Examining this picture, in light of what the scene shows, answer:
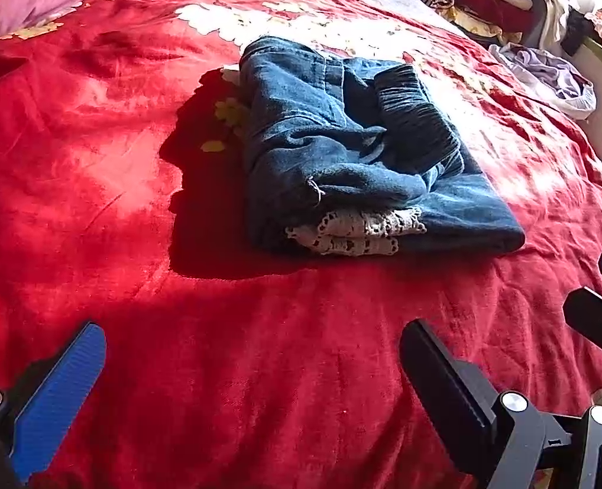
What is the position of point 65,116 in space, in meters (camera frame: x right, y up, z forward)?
(-0.168, 0.093, 0.212)

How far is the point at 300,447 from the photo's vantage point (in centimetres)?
13.7

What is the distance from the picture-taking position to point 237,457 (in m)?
0.128

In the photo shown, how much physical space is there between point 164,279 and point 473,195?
21.0cm

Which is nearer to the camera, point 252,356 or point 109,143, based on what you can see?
point 252,356

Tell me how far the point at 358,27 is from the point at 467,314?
0.460 metres

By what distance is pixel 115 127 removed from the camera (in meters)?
0.216

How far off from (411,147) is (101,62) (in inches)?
10.32

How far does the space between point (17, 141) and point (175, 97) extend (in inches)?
4.89

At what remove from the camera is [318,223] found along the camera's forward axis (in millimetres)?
174

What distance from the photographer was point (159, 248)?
6.64 inches

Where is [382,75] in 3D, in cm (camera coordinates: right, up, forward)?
(6.2, 11.9, 23.8)

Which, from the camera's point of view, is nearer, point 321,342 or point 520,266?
point 321,342

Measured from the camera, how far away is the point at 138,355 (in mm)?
138

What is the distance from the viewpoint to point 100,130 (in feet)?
0.691

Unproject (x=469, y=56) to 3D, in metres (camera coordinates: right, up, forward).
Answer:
(0.343, 0.356, 0.590)

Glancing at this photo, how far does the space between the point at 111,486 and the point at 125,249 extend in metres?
0.112

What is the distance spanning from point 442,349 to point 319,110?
15.2cm

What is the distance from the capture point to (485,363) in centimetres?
18.4

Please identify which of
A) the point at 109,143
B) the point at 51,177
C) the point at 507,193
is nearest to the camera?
the point at 51,177

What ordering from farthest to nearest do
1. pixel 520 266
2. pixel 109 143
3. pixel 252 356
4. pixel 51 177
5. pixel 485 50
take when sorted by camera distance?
pixel 485 50
pixel 520 266
pixel 109 143
pixel 51 177
pixel 252 356

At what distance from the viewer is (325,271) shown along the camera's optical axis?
188mm

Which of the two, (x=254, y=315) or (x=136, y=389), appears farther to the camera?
(x=254, y=315)
